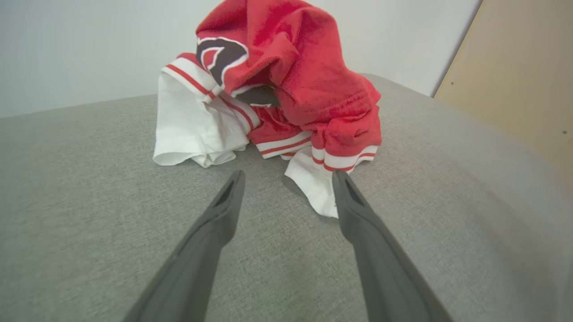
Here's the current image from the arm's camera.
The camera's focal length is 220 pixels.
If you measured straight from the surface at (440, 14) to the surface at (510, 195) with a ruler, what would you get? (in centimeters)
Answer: 92.9
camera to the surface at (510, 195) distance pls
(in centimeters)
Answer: 24.5
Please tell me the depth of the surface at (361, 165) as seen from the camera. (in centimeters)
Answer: 23.0
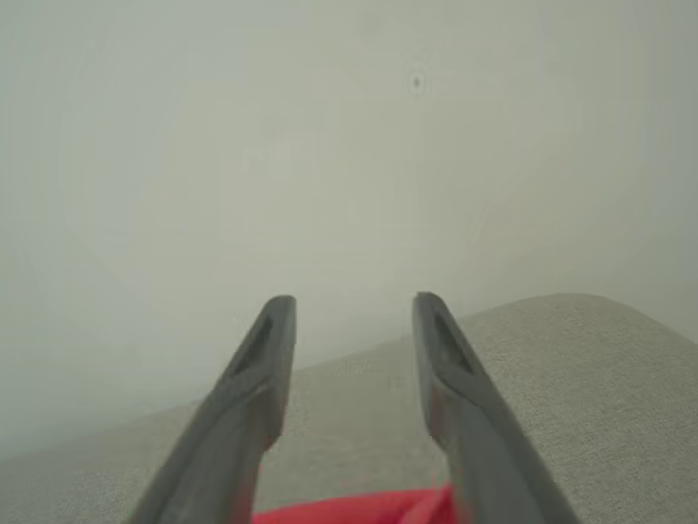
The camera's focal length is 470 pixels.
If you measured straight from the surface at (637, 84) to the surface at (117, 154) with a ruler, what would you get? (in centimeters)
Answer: 55.4
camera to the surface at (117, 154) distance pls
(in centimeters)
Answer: 47.8
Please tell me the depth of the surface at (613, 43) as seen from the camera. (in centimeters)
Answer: 49.3
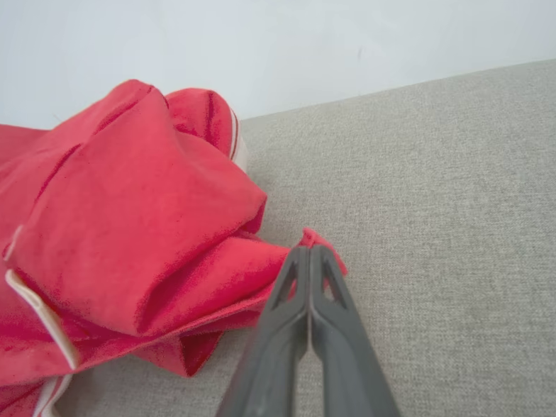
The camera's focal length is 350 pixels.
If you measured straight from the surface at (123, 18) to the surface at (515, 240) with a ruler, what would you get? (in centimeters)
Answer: 61.7
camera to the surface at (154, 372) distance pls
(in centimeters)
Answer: 16.5
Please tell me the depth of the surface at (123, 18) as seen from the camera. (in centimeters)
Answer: 57.1
